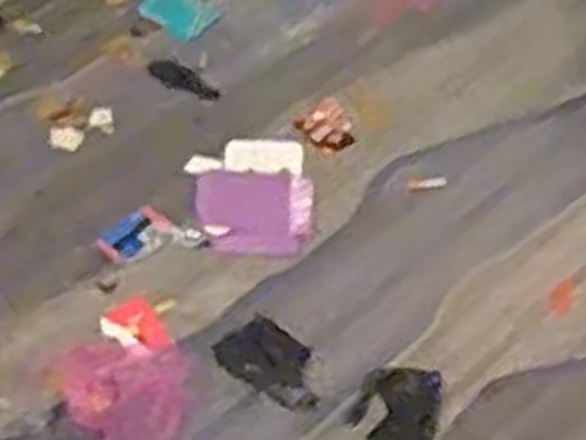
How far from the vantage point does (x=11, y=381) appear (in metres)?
1.194

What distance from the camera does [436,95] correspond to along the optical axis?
1.487 m

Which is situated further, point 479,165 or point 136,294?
point 479,165

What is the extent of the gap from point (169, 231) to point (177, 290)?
0.266ft

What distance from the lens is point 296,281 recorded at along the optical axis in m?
1.309

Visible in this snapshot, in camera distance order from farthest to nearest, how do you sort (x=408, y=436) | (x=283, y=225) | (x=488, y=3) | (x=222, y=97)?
(x=488, y=3) > (x=222, y=97) > (x=283, y=225) > (x=408, y=436)

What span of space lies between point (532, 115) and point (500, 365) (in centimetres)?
41.4

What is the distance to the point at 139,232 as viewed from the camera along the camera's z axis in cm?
130.9

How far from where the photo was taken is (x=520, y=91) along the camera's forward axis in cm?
151.0

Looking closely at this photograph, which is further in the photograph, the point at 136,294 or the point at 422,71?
the point at 422,71

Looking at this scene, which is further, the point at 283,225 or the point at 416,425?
the point at 283,225

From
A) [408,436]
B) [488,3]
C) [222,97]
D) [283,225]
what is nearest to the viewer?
[408,436]

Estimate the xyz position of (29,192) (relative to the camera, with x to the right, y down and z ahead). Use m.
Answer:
(-0.333, -0.035, 1.373)

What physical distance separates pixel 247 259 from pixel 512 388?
34.6 centimetres

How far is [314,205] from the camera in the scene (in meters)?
1.381

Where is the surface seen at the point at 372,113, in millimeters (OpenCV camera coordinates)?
(107, -143, 1475)

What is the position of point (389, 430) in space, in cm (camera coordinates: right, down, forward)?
(10.3, 22.4, 116.4)

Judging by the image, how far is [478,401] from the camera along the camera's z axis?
3.875 feet

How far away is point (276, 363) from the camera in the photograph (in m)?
1.221

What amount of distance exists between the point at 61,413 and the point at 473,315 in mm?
470

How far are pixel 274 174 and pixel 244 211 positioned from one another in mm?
73

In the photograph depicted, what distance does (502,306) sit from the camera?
4.122 feet

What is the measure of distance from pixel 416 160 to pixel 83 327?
19.14 inches
